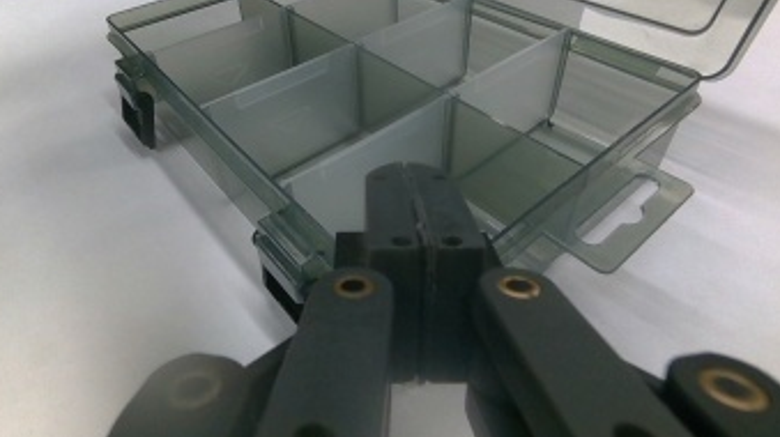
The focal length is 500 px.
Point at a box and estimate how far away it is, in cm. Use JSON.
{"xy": [491, 47], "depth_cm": 21.6}
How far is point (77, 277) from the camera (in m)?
0.163
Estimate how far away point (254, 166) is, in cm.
13.3
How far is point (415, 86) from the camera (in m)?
0.168
